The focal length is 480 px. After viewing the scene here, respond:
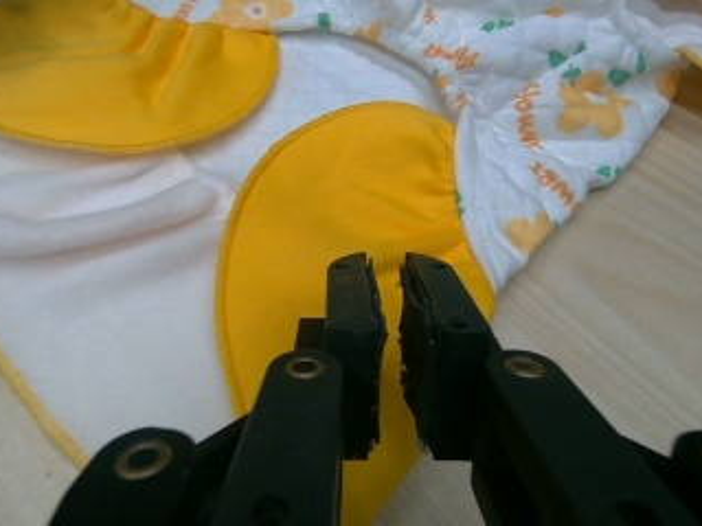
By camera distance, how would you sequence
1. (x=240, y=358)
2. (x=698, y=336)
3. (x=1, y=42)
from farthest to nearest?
(x=1, y=42) > (x=698, y=336) > (x=240, y=358)

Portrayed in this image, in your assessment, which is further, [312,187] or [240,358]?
[312,187]

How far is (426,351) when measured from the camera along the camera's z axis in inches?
2.88

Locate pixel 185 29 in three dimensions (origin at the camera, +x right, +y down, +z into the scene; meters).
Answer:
(-0.065, -0.092, 0.186)

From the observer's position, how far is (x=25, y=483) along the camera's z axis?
0.11 meters

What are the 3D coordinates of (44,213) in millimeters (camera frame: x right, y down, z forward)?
(-93, -15, 143)

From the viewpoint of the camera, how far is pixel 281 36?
192 mm

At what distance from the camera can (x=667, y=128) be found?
185 millimetres

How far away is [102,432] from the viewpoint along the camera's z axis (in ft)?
0.39

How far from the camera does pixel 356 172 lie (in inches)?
6.01

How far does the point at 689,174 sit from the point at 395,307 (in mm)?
132

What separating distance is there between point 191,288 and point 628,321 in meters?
0.13

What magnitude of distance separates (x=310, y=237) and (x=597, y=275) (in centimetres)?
9.1

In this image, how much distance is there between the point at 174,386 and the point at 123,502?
8.1cm

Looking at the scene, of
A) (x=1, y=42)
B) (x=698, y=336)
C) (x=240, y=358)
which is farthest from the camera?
(x=1, y=42)

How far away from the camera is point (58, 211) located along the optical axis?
5.65 inches

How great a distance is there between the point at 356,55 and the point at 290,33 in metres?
0.03

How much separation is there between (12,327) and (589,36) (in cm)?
21.6

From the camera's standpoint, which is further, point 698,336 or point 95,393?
point 698,336

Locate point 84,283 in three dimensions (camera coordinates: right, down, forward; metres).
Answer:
(-0.076, 0.006, 0.133)

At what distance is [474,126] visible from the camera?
16.4 cm

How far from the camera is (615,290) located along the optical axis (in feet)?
0.49

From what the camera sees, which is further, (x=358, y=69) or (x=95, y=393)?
(x=358, y=69)
